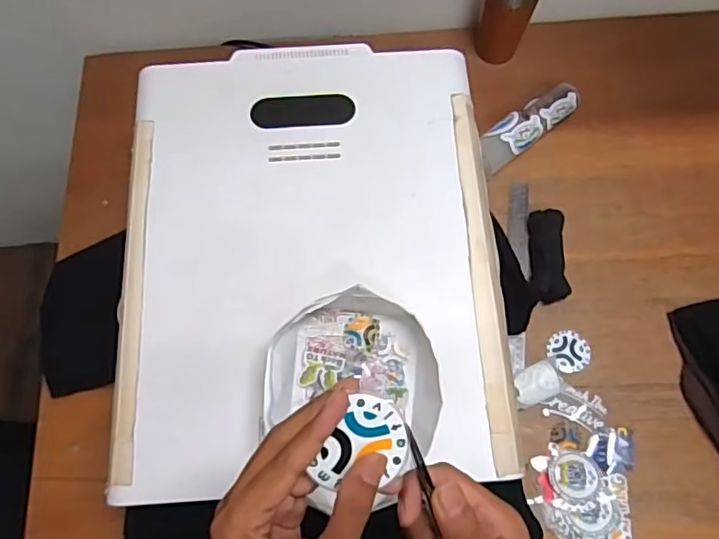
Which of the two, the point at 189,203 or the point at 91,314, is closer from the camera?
the point at 189,203

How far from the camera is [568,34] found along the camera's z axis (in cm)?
92.1

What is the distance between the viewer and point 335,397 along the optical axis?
0.308 meters

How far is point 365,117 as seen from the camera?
672 mm

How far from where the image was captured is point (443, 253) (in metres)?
0.612

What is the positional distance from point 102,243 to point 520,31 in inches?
27.10

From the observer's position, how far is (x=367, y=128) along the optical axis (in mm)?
668

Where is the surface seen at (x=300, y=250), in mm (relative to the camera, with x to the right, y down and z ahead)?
(-64, -21, 614)

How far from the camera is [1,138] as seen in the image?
67.58 inches

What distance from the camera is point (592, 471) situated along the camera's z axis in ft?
2.251

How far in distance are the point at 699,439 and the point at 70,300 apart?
83.1 cm

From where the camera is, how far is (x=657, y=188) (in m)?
0.835

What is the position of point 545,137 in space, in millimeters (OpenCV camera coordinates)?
(279, -198, 854)

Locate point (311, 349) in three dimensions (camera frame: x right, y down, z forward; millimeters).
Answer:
(-47, 80, 566)

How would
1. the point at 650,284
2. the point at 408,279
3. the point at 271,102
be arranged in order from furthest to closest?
the point at 650,284, the point at 271,102, the point at 408,279

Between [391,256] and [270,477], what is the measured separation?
1.129ft

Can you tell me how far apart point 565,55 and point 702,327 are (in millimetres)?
480

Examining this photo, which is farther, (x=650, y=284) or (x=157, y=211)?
(x=650, y=284)

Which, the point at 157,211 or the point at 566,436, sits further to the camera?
the point at 566,436

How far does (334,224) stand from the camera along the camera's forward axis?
2.050 ft

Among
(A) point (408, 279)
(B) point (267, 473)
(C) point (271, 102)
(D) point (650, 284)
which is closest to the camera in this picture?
(B) point (267, 473)

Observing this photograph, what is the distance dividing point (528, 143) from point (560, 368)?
1.051 ft

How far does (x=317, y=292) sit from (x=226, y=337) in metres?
0.104
